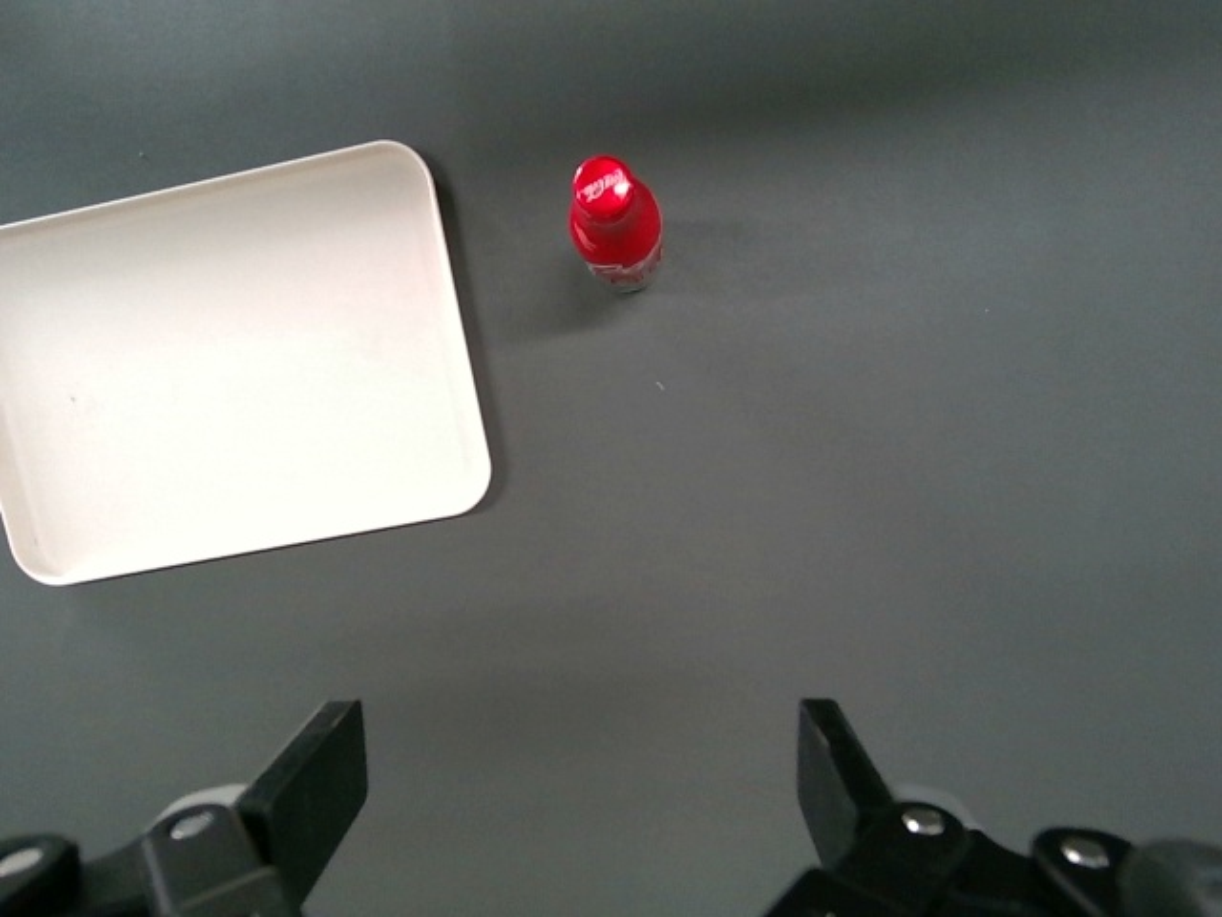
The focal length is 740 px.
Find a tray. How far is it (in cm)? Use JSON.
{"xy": [235, 363], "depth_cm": 53.9}
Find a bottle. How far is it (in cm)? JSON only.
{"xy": [613, 214], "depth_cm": 35.6}
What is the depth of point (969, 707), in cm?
53.2
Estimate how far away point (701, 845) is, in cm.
55.5
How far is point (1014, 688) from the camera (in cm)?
52.9
